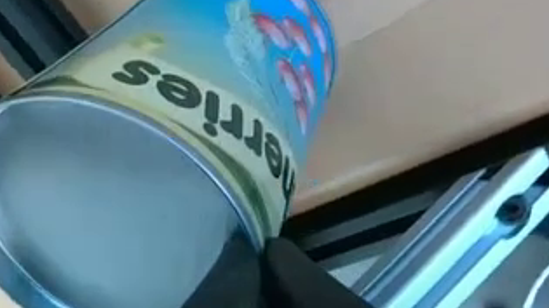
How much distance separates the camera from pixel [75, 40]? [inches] The depth is 7.5 in.
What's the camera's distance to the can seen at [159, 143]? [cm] Roughly 10.2 cm from the viewpoint.
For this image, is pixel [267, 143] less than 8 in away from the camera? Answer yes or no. Yes
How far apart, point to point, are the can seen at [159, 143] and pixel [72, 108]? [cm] About 1.8 cm, straight-line.
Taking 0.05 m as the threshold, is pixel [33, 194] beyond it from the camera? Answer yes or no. Yes
